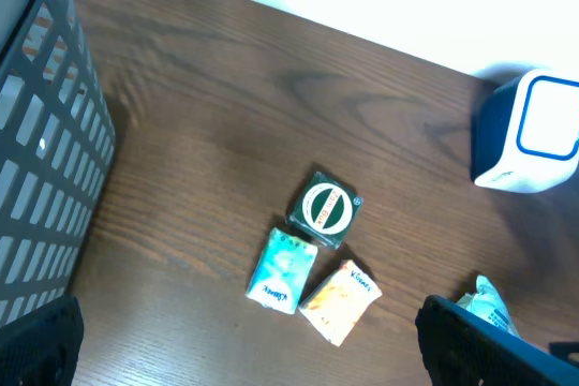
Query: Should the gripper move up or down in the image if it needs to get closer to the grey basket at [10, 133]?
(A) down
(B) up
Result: B
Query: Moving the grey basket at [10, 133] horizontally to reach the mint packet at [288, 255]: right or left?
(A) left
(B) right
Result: B
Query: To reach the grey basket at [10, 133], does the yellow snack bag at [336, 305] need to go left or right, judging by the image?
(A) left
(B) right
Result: A
